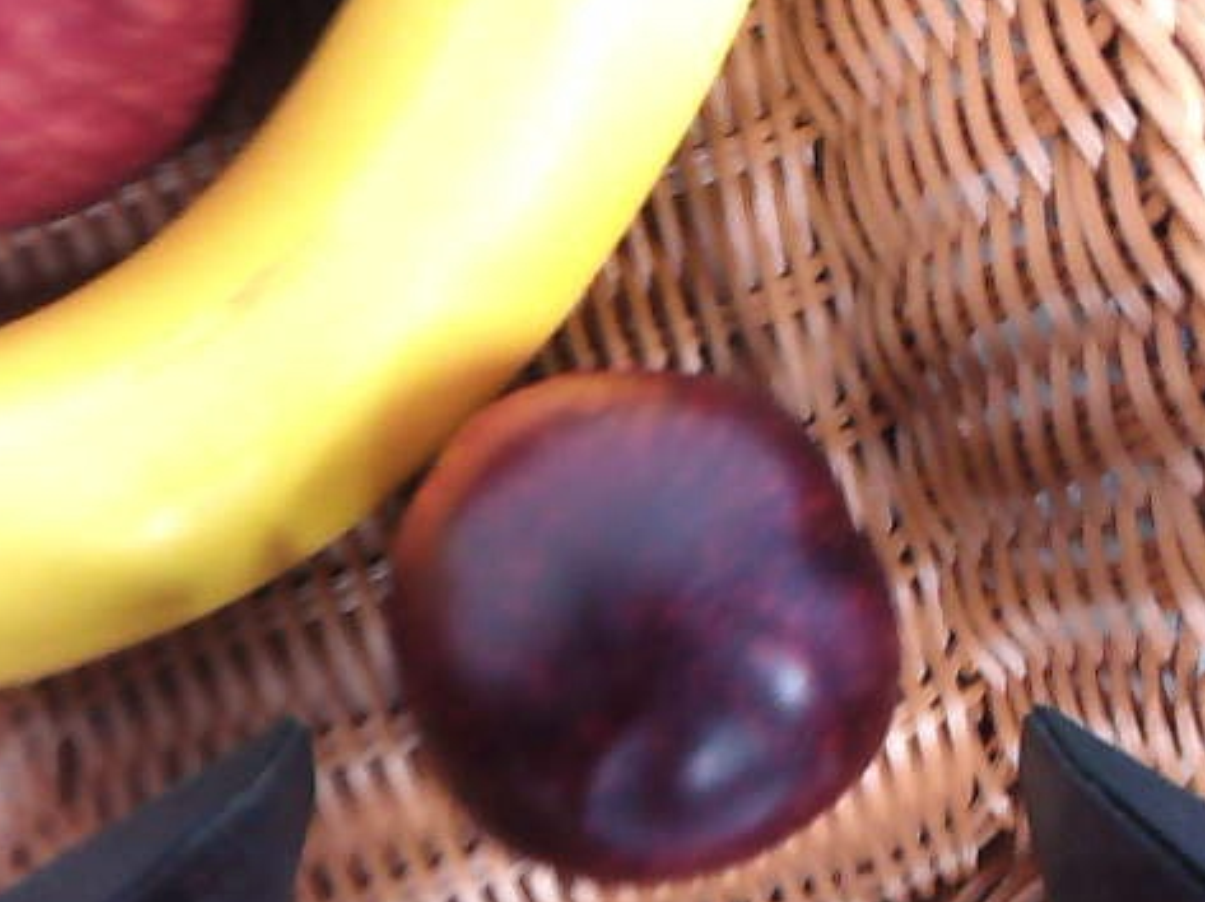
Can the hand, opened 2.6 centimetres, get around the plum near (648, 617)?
nope
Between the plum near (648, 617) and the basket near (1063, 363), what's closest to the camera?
The plum is nearer the lens.
